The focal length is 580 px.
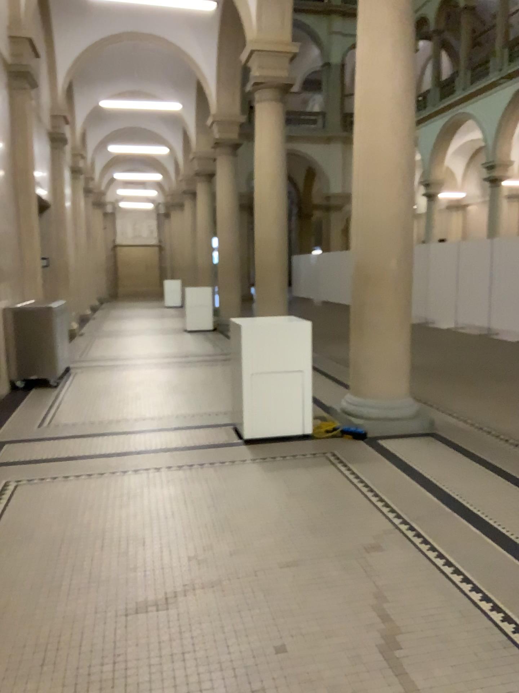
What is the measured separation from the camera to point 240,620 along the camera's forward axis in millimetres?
2426

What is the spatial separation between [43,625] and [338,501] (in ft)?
6.09

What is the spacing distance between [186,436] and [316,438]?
1.09 m

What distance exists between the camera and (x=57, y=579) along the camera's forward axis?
2.76 meters

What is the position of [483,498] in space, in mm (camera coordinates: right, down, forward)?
(1390, 955, 3617)

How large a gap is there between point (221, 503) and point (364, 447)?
1.50 meters

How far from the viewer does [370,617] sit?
2426 millimetres

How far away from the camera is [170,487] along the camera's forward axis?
3.87 metres

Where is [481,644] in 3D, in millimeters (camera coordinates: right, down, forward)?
(854, 1160, 2250)

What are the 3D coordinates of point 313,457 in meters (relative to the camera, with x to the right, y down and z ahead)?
(0.40, 0.86, 4.42)

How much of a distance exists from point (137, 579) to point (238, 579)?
1.55 feet

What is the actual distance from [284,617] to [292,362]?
8.67ft

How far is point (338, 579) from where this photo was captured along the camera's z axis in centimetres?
272

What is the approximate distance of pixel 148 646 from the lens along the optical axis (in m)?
2.27

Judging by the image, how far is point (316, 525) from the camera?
330 centimetres

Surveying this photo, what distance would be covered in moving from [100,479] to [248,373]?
145 centimetres

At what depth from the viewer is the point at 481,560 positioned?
2873mm

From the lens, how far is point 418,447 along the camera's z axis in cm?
458
